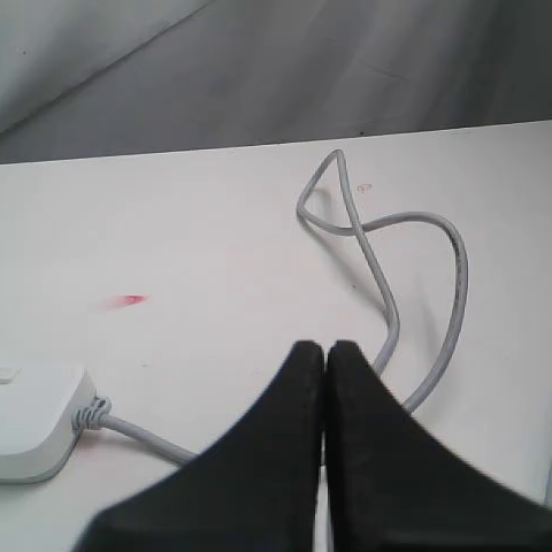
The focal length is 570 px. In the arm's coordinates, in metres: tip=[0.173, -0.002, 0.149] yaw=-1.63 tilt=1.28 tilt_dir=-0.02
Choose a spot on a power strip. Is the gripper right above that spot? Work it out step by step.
Power strip: at (13, 436)
Where the gripper would land: below the picture
Gap right in the picture ≈ -0.177 m
Gap up in the picture ≈ 0.109 m
Picture right, in the arm's axes = (cos(yaw), sin(yaw)) = (cos(-1.63), sin(-1.63)) = (-0.059, -0.998)
Picture up, in the arm's axes = (-sin(yaw), cos(yaw)) = (0.998, -0.059)
Move = gap right × picture right + gap up × picture up = -0.177 × (-0.059, -0.998) + 0.109 × (0.998, -0.059) = (0.119, 0.170) m
Target = tip + move = (0.173, -0.002) + (0.119, 0.170) = (0.292, 0.168) m
Length of the move = √(0.119² + 0.170²) = 0.208 m
Lined up (within 0.02 m)? 0.208 ≥ 0.02, so no
